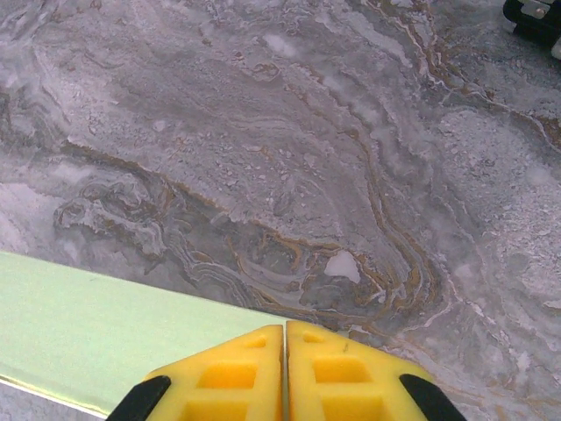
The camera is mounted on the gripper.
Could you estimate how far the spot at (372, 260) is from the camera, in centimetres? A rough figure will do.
~21 centimetres
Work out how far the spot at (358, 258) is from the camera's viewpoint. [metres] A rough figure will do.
~0.21 metres
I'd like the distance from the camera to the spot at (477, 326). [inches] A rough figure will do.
~7 inches
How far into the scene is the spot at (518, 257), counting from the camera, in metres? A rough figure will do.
~0.19 metres
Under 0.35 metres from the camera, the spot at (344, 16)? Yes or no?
yes
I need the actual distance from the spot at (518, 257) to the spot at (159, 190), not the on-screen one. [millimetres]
~236 millimetres
